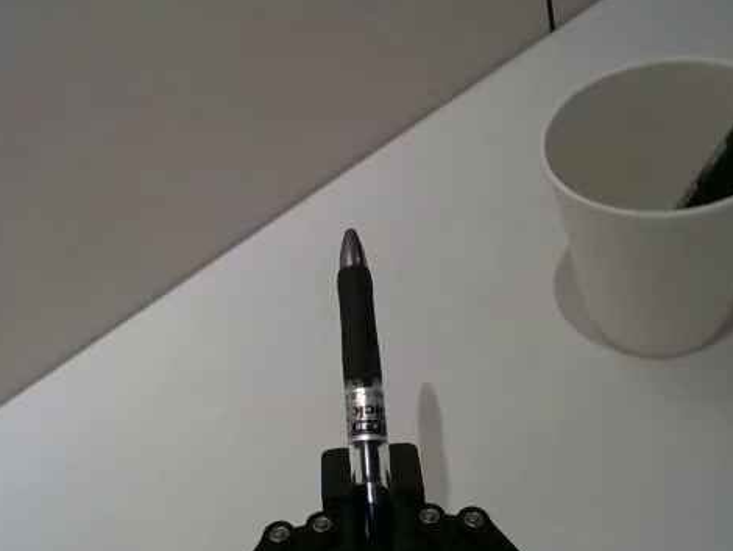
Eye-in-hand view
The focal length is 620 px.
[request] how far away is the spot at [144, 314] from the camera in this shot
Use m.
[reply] approximately 0.43 m
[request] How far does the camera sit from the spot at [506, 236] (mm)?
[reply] approximately 391 mm
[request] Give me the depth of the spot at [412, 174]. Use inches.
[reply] approximately 18 in
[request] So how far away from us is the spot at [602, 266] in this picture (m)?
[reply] approximately 0.27 m
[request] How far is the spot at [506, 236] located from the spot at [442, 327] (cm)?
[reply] approximately 8 cm
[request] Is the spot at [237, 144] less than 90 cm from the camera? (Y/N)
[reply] Y
